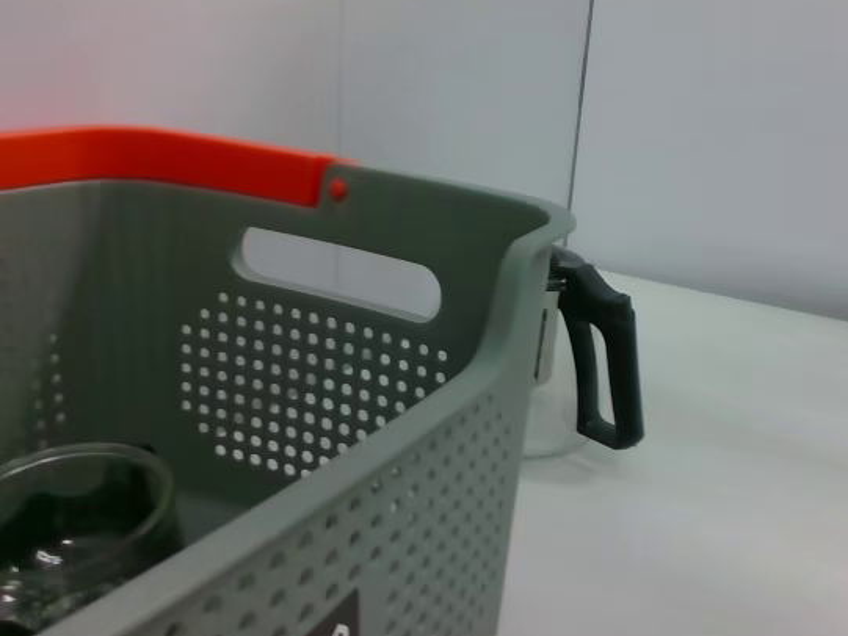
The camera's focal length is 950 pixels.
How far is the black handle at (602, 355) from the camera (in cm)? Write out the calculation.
Physical span ≈ 10.9 cm
Endpoints: (588, 263), (618, 449)
Span in the image = √((618 - 588)² + (449 - 263)²) = 188 px
Depth = focal length · physical span / span in the image = 950 · 10.9 / 188 = 55.1 cm
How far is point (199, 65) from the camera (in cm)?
52.2
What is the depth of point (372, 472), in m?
0.24
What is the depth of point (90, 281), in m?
0.45
